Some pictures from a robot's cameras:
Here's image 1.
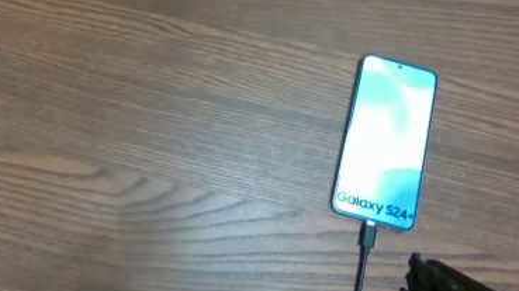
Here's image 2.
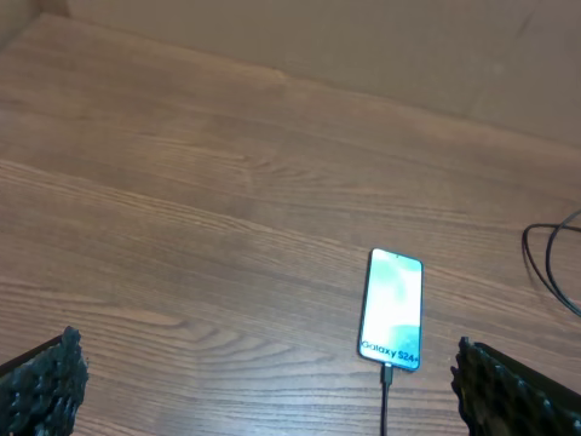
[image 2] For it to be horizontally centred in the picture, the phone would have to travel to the left.
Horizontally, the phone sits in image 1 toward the right.
